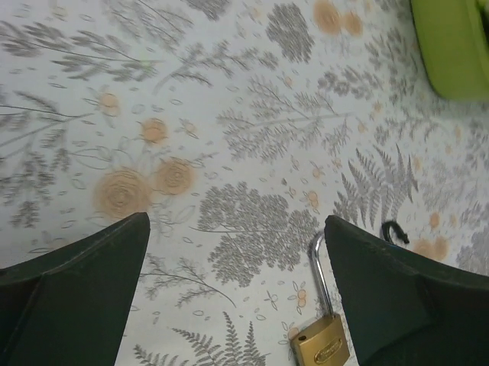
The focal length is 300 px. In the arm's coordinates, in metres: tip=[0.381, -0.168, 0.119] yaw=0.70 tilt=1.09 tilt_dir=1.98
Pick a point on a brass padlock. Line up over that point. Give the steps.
Brass padlock: pixel (322, 345)
Spot straight below the gripper: (176, 223)
Offset right in the picture ≈ 0.136 m
Offset up in the picture ≈ -0.110 m
Picture right, in the arm's axes = (cos(yaw), sin(yaw)) = (cos(0.70), sin(0.70)) = (0.765, 0.644)
Picture up, in the arm's axes = (-sin(yaw), cos(yaw)) = (-0.644, 0.765)
Move = offset right × picture right + offset up × picture up = 0.136 × (0.765, 0.644) + (-0.110) × (-0.644, 0.765) = (0.175, 0.003) m
Goal = tip + move = (0.381, -0.168) + (0.175, 0.003) = (0.556, -0.165) m
Length of the move = √(0.175² + 0.003²) = 0.175 m
Lined up before the move (within 0.02 m)? 0.175 ≥ 0.02, so no
